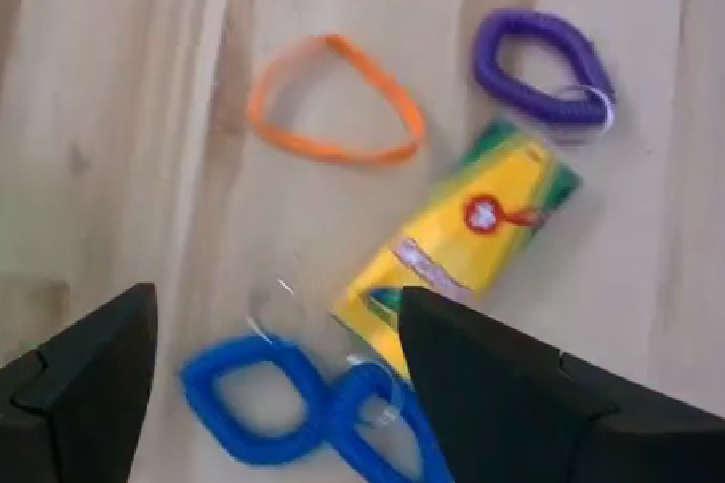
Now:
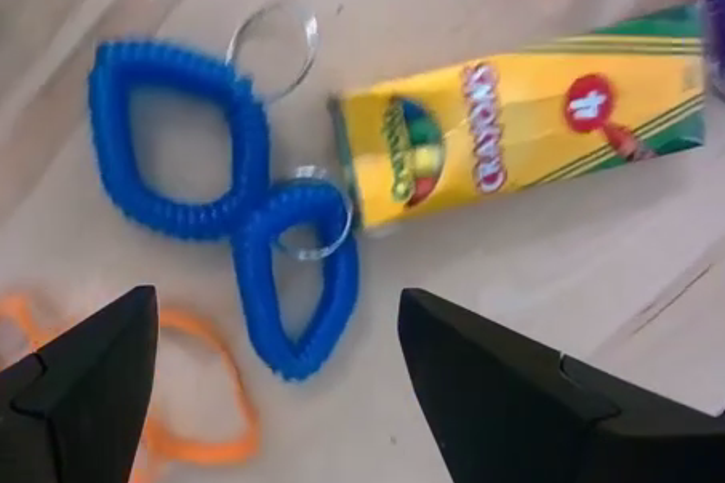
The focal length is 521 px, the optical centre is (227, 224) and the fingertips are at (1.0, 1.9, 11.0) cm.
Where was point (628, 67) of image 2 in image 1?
[491, 180]
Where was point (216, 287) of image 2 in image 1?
[343, 477]
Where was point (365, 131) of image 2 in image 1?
[362, 321]
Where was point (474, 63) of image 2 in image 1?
[393, 242]
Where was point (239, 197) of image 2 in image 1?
[316, 410]
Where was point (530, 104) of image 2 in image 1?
[449, 241]
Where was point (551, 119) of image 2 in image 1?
[469, 239]
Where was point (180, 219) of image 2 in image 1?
[290, 447]
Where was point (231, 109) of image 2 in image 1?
[277, 359]
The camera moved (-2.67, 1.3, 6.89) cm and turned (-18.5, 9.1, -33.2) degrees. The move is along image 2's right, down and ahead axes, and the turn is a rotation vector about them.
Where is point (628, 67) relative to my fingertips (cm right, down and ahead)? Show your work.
Match in image 1: (491, 180)
Lens distortion: small
Without the rotation = (491, 180) rotated by (18.5, -9.1, 33.2) degrees = (433, 148)
Parallax in x = 433 - 628 = -195 px
Pixels from centre = 433 - 227 = 206 px
Depth = (focal length * move right - pixels from centre * move ahead) / parallax = (521 * (-2.67) - 206 * 6.89) / (-195) = (-1391.07 - 1419.34) / (-195) = -2810.41 / (-195) = 14.4 cm
Right of the camera ~ 11.3 cm
Down from the camera ~ -4.4 cm
Offset = (right, down, depth) - fingertips = (11.3, -4.4, 14.4) - (1.0, 1.9, 11.0) = (10.3, -6.3, 3.4) cm
Would closing now pinch that exact spot? no
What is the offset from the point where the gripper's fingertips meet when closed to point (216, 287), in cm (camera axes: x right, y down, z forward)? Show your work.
Match in image 1: (343, 477)
Lens distortion: small
Without the rotation = (343, 477) rotated by (18.5, -9.1, 33.2) degrees = (159, 296)
Parallax in x = 159 - 216 = -57 px
Pixels from centre = 159 - 227 = -68 px
Depth = (focal length * move right - pixels from centre * move ahead) / parallax = (521 * (-2.67) - (-68) * 6.89) / (-57) = (-1391.07 - (-468.52)) / (-57) = -922.55 / (-57) = 16.2 cm
Right of the camera = (x - centre x) * depth / focal length = (216 - 227) * 16.2 / 521 = -0.3 cm
Down from the camera = (y - centre y) * depth / focal length = (287 - 224) * 16.2 / 521 = 2.0 cm
Offset = (right, down, depth) - fingertips = (-0.3, 2.0, 16.2) - (1.0, 1.9, 11.0) = (-1.3, 0.1, 5.2) cm
Would closing now pinch that exact spot? no
